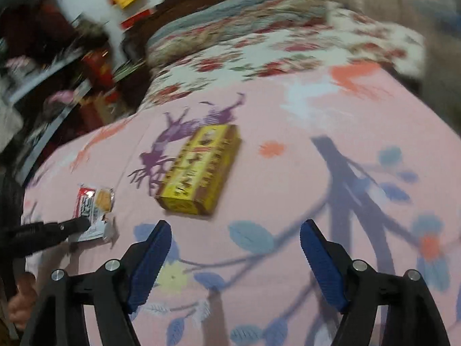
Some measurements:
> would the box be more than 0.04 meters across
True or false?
True.
